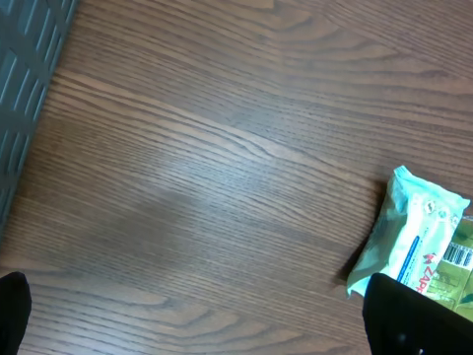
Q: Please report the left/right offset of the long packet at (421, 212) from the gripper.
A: 19.9 centimetres to the right.
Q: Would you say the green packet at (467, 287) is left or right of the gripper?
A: Right.
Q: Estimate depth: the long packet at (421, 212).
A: 27.4 centimetres.
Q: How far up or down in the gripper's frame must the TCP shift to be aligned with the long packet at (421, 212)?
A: 7.5 centimetres down.
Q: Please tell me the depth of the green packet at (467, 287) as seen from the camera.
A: 29.0 centimetres.
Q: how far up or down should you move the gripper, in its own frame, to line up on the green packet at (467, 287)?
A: 14.5 centimetres down.
